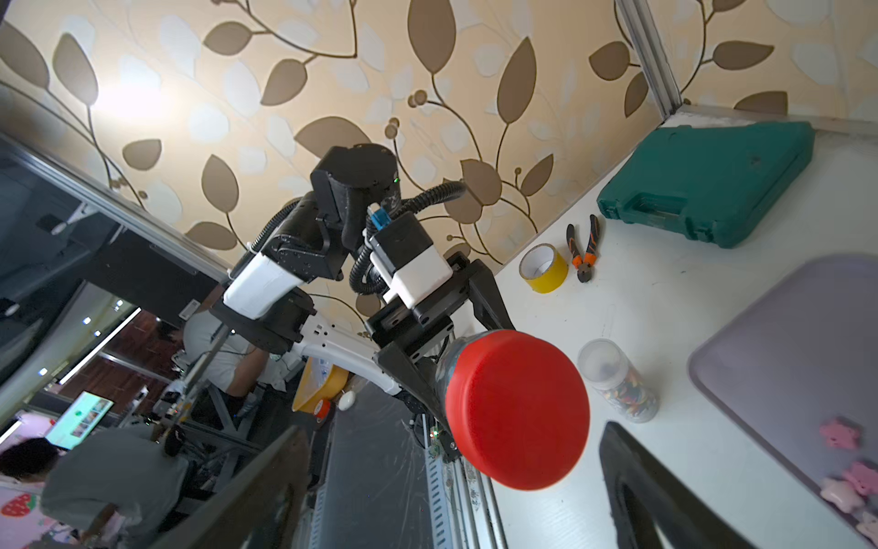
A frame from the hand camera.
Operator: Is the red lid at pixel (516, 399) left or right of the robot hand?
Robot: right
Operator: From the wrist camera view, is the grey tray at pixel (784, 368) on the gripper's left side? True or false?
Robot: false
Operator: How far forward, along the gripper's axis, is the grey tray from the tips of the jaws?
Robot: 197 millimetres
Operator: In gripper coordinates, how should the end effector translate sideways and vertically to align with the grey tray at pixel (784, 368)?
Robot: 371 millimetres to the right; 156 millimetres down
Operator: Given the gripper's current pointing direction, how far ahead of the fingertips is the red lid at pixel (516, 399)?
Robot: 35 millimetres
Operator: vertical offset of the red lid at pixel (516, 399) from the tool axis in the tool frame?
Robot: 20 millimetres down
